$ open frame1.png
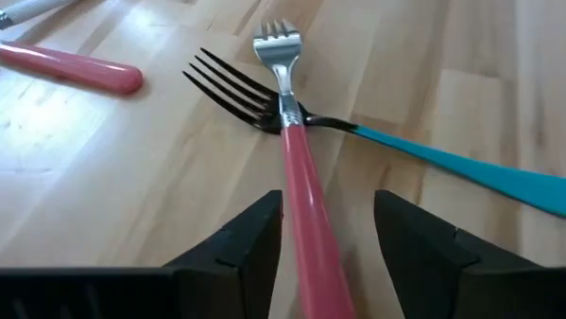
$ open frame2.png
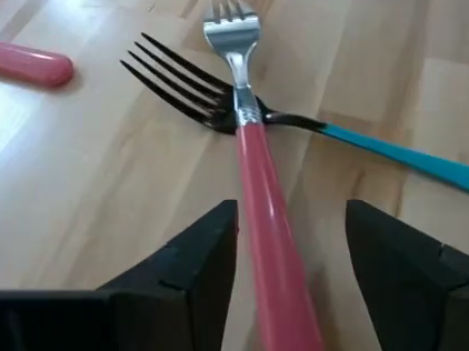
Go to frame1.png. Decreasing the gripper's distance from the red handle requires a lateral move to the left.
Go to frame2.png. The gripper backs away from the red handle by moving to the right.
